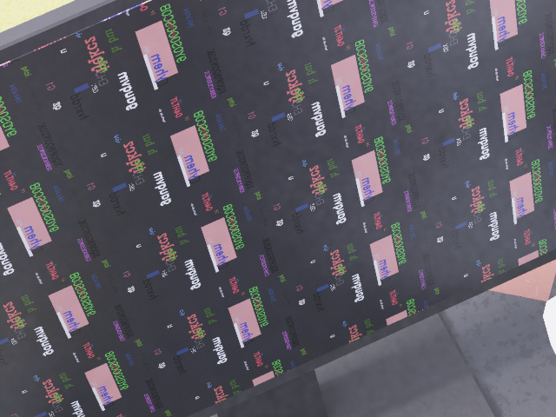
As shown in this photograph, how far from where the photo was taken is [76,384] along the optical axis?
1058 millimetres

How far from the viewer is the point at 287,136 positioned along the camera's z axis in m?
0.972

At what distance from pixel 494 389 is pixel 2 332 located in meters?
0.330

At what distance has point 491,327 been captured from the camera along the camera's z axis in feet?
4.076

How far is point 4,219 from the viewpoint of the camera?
3.068 feet

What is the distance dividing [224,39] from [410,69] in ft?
0.341

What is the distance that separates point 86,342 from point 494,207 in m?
0.209

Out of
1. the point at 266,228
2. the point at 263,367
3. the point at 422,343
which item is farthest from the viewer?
the point at 422,343

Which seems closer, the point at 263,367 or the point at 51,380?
the point at 51,380

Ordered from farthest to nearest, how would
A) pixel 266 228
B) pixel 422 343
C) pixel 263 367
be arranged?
pixel 422 343 > pixel 263 367 > pixel 266 228

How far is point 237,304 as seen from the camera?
1.061 metres

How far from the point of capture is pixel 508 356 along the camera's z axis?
4.039 feet

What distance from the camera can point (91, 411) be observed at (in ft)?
3.553

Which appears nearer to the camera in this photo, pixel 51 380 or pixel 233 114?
pixel 233 114

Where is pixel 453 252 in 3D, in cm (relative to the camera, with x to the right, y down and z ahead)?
(8.6, 2.1, 110.5)

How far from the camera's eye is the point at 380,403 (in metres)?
1.216

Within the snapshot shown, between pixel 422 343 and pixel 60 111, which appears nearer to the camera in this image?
pixel 60 111

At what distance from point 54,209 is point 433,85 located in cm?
17.5

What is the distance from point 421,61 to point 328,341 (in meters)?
0.206

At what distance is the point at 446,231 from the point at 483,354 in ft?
0.543

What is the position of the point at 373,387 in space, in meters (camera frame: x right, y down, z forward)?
(0.052, 0.097, 1.222)

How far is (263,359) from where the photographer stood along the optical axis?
1.111 meters

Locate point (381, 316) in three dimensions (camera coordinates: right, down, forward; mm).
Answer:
(52, 54, 1126)
